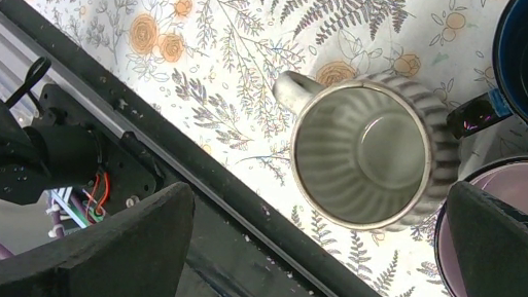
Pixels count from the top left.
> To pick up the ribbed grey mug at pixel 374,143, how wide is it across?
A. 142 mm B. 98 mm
B
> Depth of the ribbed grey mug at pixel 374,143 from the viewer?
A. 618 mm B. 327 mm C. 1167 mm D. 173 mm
B
